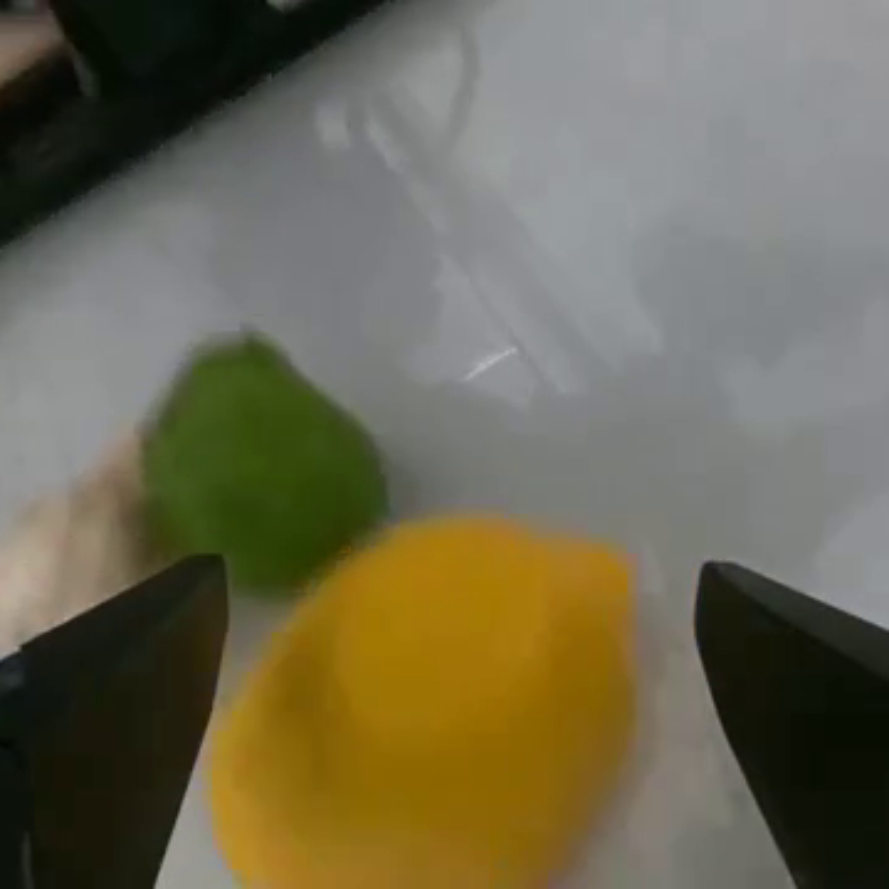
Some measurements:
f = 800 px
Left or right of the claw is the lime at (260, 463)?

left

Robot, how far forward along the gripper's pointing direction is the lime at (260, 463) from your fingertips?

3.1 centimetres

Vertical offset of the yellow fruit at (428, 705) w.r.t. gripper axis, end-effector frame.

1.1 centimetres down

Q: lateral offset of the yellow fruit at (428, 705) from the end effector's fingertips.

0.6 centimetres left

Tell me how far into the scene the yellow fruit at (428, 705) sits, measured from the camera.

10.3 centimetres

